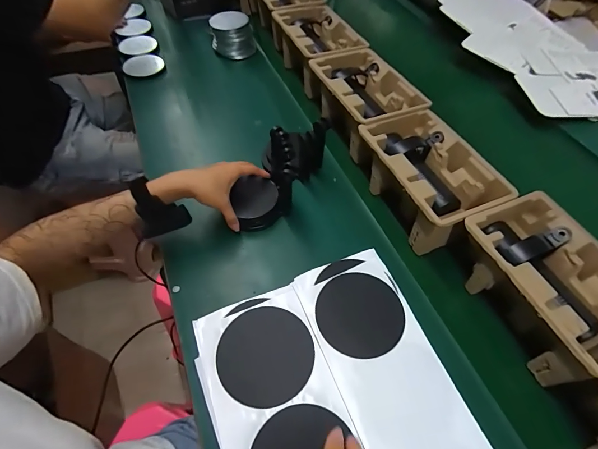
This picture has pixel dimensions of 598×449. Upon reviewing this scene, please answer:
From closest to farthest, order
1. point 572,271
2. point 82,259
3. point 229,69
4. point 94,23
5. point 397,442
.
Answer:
1. point 397,442
2. point 572,271
3. point 94,23
4. point 229,69
5. point 82,259

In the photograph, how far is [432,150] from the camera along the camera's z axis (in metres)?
0.556

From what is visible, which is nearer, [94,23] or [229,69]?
[94,23]

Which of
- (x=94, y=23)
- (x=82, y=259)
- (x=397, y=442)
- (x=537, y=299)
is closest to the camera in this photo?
(x=397, y=442)

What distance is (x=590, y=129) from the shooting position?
2.361 ft

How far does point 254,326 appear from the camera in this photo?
35.4 centimetres

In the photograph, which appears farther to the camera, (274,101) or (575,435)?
(274,101)

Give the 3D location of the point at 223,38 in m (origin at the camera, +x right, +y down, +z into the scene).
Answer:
(-0.182, -0.451, 0.824)

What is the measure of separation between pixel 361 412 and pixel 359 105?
47.5 cm

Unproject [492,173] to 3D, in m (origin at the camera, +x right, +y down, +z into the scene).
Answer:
(0.292, -0.077, 0.512)

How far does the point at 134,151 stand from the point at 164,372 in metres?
0.706

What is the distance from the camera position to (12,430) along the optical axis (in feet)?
0.790

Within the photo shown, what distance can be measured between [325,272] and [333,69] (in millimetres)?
468

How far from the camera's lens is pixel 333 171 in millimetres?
633

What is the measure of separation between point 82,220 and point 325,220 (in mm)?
396

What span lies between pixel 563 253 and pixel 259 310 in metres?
0.400

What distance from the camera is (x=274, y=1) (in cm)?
83.8

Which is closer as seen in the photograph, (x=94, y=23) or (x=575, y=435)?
(x=575, y=435)

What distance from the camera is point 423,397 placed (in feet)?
1.067

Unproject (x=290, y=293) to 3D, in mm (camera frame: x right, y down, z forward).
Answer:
(-9, 76, 374)

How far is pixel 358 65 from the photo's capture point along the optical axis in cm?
69.6

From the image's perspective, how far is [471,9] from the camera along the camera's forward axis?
0.946 meters

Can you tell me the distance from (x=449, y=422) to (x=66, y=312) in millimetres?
1290
